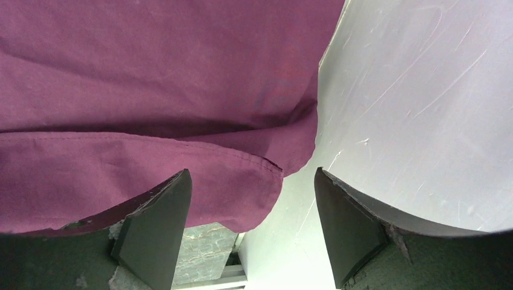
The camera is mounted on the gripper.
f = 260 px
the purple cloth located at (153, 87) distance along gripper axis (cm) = 7.7
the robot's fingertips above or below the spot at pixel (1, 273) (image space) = above
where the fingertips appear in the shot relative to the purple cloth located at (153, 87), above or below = below
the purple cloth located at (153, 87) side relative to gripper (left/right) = left
